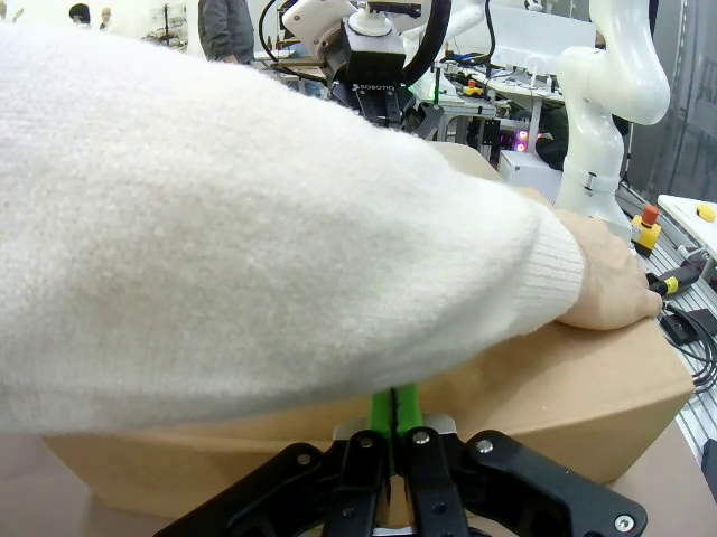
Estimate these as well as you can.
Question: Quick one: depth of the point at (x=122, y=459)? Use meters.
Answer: approximately 0.153 meters

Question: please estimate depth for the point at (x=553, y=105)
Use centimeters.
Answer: approximately 189.9 centimeters

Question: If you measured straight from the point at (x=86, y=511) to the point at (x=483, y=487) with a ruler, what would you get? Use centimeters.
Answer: approximately 25.8 centimeters

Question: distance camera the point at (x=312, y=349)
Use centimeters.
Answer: approximately 9.0 centimeters

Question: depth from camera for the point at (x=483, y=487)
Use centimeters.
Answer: approximately 8.9 centimeters

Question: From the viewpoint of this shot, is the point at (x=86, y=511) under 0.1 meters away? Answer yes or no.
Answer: no

